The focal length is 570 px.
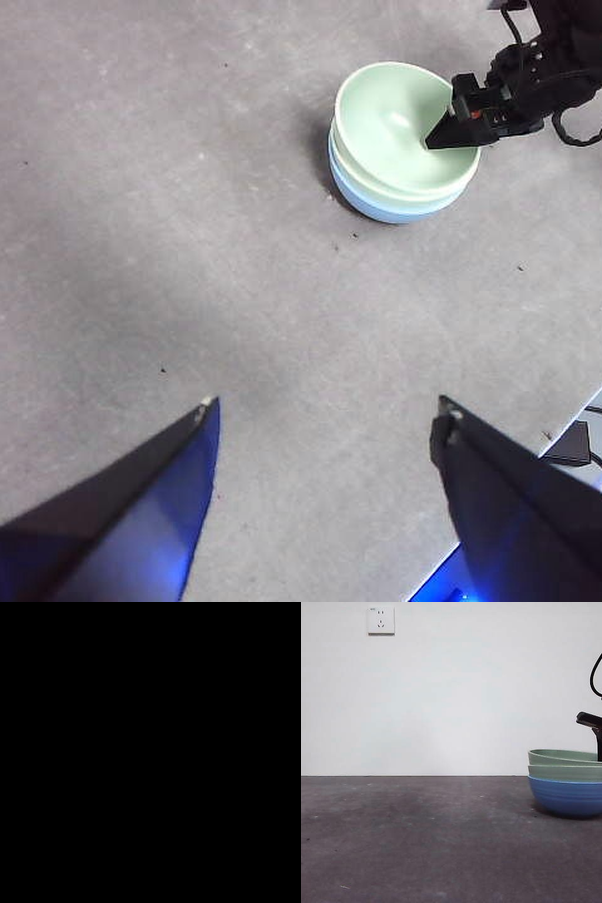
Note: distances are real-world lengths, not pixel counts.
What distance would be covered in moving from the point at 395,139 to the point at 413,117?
0.030 meters

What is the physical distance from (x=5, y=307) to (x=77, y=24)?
13.10 inches

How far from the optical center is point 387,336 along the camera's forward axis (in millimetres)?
508

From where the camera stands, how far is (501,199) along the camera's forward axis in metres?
0.591

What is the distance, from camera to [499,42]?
0.698 m

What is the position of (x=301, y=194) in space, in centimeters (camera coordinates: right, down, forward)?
(0.1, -10.6, 56.4)

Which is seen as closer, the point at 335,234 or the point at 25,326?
the point at 25,326

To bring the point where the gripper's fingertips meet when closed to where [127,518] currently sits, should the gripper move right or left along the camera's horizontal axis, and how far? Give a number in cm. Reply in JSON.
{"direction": "left", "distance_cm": 3.2}

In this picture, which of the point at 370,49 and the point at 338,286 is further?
the point at 370,49

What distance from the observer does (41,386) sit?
458 millimetres

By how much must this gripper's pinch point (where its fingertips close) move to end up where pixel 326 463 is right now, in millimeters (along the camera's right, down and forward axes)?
(15, 103, 324)

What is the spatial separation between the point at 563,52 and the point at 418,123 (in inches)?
6.23

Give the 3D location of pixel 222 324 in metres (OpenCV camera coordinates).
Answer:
(-0.068, 0.020, 0.496)

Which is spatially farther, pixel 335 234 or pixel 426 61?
pixel 426 61

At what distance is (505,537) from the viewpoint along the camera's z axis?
92mm

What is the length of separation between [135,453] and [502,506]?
6.3cm

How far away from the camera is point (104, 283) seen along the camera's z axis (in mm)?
501

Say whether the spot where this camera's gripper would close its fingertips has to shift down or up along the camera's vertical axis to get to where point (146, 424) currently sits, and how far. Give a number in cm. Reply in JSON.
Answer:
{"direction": "down", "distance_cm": 7.0}

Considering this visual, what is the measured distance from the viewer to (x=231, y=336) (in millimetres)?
492

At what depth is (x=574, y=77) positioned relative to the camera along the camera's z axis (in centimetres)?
40.7

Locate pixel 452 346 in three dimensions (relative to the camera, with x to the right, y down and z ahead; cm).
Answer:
(13.7, 4.2, 51.2)

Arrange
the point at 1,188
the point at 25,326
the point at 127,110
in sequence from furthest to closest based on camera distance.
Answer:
the point at 127,110, the point at 1,188, the point at 25,326

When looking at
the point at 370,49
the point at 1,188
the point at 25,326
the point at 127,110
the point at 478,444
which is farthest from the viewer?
the point at 370,49

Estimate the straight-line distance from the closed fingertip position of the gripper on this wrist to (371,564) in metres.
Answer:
0.345

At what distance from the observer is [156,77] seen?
1.989ft

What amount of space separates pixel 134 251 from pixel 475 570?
45.9cm

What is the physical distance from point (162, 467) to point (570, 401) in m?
0.488
